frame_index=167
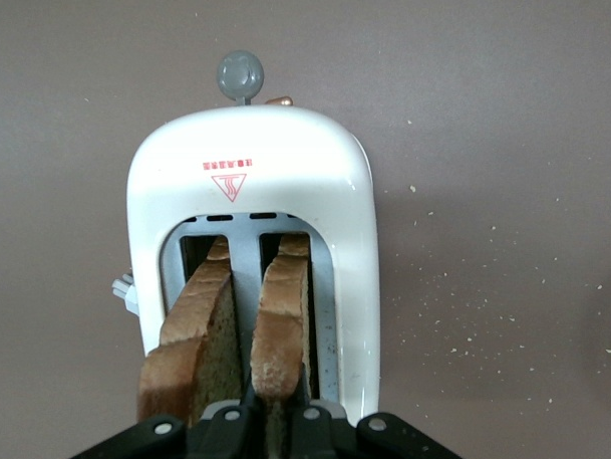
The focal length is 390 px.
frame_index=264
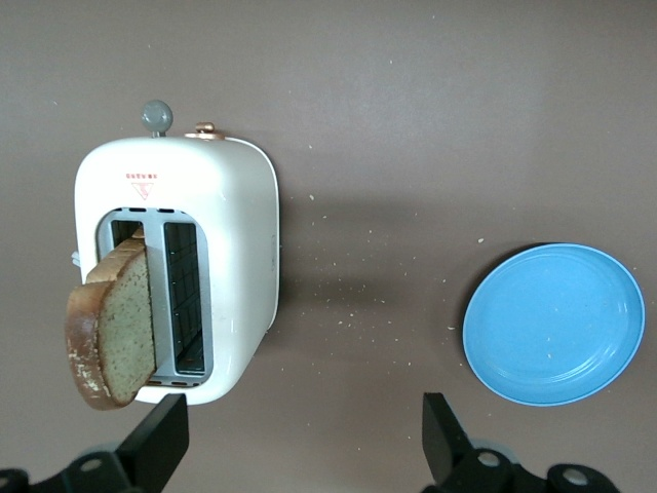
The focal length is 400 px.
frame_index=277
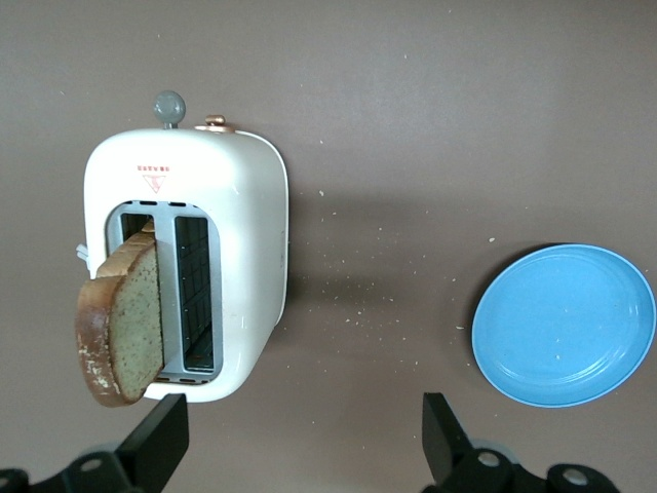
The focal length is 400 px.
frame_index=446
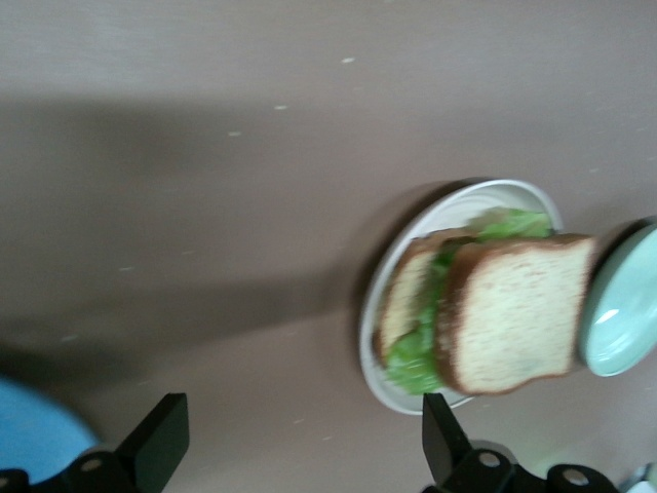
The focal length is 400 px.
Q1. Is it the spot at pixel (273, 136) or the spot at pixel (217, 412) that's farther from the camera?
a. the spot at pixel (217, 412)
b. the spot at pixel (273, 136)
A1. a

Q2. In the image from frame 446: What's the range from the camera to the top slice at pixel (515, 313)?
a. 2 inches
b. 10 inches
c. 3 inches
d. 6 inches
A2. b

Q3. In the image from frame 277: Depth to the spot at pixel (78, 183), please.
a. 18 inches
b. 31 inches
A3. a

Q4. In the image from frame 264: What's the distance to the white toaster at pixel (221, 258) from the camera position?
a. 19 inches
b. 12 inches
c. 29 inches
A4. b

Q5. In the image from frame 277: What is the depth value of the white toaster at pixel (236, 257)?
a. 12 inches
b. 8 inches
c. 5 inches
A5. a

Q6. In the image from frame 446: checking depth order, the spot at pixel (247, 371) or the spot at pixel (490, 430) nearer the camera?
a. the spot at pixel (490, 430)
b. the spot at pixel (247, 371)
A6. b

